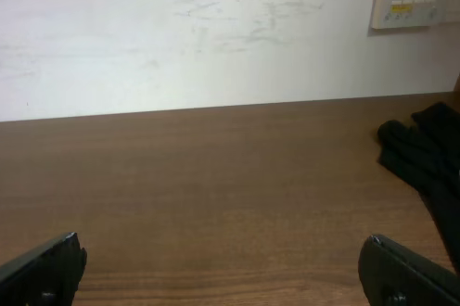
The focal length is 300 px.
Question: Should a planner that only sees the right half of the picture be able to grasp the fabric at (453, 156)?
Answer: yes

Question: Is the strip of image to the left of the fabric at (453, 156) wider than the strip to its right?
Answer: yes

